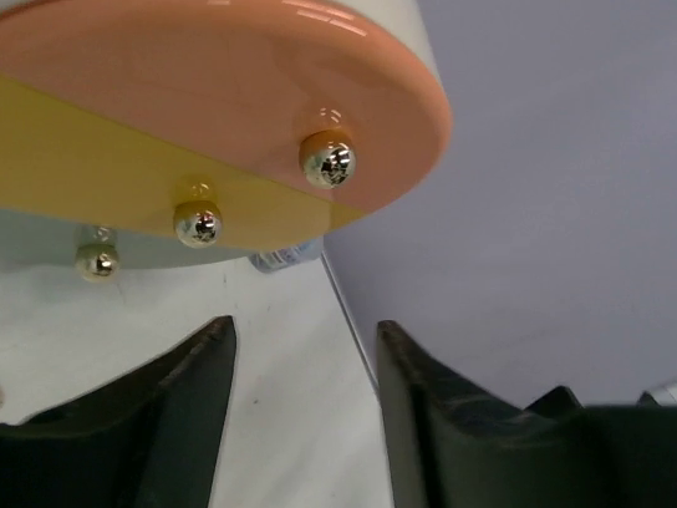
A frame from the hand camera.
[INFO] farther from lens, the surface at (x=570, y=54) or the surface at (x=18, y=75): The surface at (x=570, y=54)
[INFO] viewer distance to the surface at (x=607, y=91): 0.489 metres
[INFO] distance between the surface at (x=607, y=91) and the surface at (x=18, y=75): 0.513 metres
